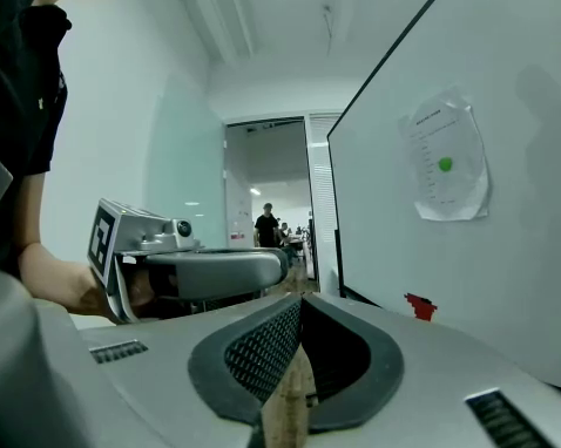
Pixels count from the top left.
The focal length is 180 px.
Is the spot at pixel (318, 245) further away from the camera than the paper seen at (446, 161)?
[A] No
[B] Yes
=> B
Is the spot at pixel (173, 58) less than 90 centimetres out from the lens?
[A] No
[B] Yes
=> A
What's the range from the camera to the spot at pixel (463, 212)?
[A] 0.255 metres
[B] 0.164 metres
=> A
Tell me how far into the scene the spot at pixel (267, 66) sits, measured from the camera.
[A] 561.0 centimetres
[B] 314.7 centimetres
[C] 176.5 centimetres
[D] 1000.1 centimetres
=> C
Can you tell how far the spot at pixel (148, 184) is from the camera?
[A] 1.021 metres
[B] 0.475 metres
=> A
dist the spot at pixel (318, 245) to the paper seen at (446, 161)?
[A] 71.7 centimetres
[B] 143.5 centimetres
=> B
